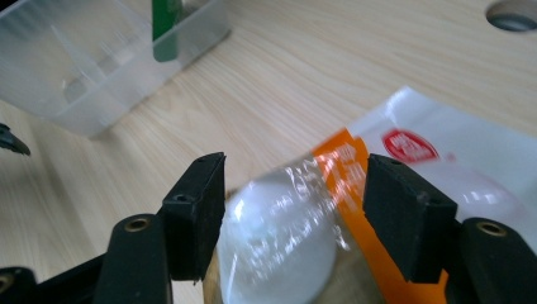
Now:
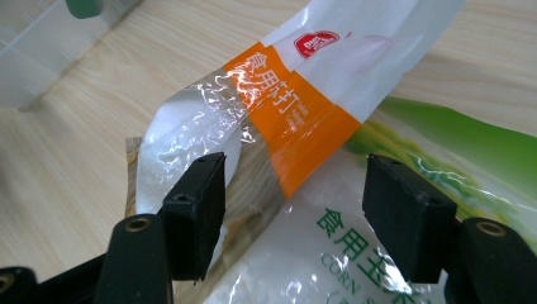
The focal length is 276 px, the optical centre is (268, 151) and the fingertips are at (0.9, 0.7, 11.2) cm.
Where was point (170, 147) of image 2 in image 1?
[258, 230]
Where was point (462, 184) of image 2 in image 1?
out of view
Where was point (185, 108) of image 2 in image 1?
[273, 191]
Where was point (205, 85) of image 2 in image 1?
[295, 170]
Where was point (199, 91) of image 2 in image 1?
[289, 176]
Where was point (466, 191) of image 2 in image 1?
out of view
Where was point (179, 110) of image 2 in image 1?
[267, 193]
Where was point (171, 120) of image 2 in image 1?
[259, 202]
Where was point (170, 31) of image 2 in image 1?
[243, 85]
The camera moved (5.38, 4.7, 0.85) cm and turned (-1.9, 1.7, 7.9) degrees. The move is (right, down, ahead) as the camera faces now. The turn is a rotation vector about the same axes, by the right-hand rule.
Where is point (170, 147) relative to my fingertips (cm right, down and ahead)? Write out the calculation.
Match in image 1: (258, 230)
Lens distortion: small
With the camera's turn undone = (258, 230) rotated by (1.9, -1.7, -7.9) degrees = (260, 221)
Shift in x = 260 - 170 = 90 px
Pixels from centre = 260 - 268 = -8 px
Depth = (focal length * move right - pixels from centre * move ahead) / shift = (276 * 5.38 - (-8) * 0.85) / 90 = (1484.88 - (-6.8)) / 90 = 1491.68 / 90 = 16.6 cm
Right of the camera = (x - centre x) * depth / focal length = (170 - 268) * 16.6 / 276 = -5.9 cm
Down from the camera = (y - centre y) * depth / focal length = (147 - 151) * 16.6 / 276 = -0.2 cm
From the fingertips = (right, down, depth) - fingertips = (-5.9, -0.2, 16.6) - (0.9, 0.7, 11.2) = (-6.8, -0.9, 5.4) cm
Would the fingertips close on that exact spot? no
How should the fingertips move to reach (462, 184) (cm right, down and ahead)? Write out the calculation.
Match in image 1: out of view, so can't triangulate
Depth by eye ≈ 13.9 cm
Right of the camera = (x - centre x) * depth / focal length = (462 - 268) * 13.9 / 276 = 9.8 cm
Down from the camera = (y - centre y) * depth / focal length = (184 - 151) * 13.9 / 276 = 1.7 cm
From the fingertips = (right, down, depth) - fingertips = (9.8, 1.7, 13.9) - (0.9, 0.7, 11.2) = (8.9, 1.0, 2.7) cm
Would the fingertips close on that exact spot? no
